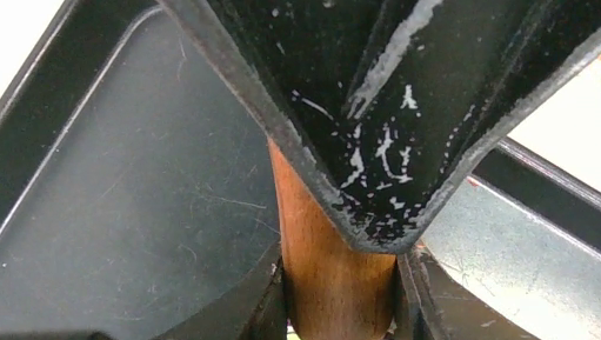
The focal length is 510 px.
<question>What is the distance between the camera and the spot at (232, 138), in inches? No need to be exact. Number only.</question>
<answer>9</answer>
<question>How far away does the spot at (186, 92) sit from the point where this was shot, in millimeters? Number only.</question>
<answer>227</answer>
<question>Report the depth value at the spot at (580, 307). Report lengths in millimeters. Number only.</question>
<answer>196</answer>
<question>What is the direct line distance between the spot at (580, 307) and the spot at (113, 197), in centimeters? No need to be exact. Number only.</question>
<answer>20</answer>
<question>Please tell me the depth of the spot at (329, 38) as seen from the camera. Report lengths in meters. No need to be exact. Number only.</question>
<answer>0.06</answer>
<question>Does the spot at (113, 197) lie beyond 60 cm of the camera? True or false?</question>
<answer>false</answer>
